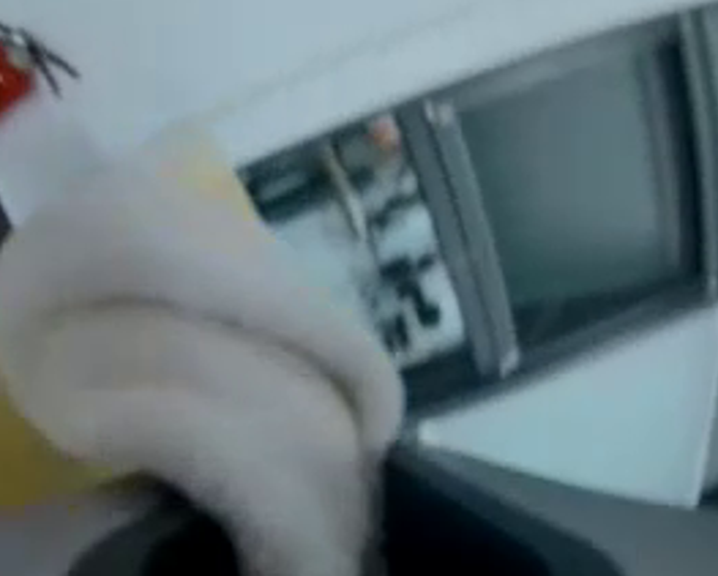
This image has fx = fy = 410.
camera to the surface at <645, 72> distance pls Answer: About 94.9 cm
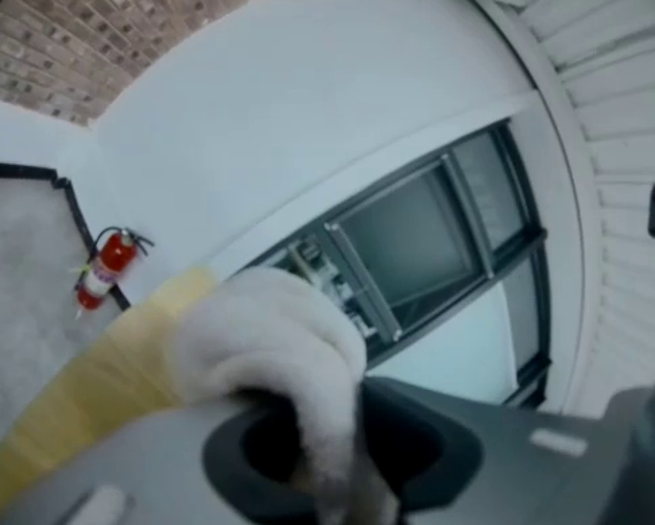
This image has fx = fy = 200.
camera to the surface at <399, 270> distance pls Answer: About 117.5 cm
